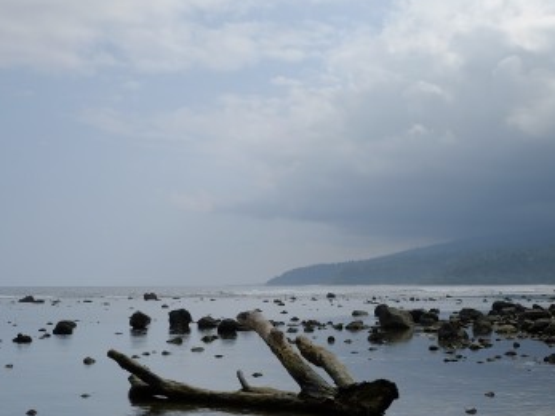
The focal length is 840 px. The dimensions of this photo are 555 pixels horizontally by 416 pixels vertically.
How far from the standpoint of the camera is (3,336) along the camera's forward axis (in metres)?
68.1

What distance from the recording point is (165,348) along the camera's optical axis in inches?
2198

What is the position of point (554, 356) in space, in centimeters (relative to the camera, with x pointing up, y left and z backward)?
(-781, -1449, -4309)

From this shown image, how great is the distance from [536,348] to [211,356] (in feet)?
64.7

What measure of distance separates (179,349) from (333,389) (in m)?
28.5

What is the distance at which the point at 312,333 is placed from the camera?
67.6 metres

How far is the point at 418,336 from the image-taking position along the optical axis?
63.4 meters

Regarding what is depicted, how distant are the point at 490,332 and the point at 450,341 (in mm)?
10072

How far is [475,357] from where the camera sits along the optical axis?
45.8 meters

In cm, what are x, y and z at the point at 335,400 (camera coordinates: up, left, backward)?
(-619, -187, -2717)

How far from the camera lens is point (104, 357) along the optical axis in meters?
49.7

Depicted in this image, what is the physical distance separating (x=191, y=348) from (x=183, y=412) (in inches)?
1057

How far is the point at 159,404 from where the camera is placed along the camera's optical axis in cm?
3098

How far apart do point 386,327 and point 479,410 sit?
42603 mm

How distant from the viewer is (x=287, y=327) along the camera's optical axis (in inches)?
2995

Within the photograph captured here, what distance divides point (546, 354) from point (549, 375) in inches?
404

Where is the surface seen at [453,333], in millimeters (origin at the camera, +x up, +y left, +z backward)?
(-8936, -12463, -58881)

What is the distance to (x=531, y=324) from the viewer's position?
65623mm
